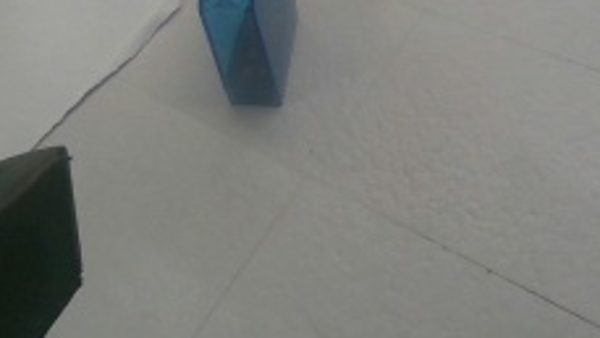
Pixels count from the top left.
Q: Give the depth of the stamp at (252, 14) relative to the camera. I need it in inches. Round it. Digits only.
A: 7
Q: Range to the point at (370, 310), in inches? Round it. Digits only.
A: 7
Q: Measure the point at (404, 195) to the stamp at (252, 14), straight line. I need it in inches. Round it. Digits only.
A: 3
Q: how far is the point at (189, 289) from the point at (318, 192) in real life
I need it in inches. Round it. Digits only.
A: 2
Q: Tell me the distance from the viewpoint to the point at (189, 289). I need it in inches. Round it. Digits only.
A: 8
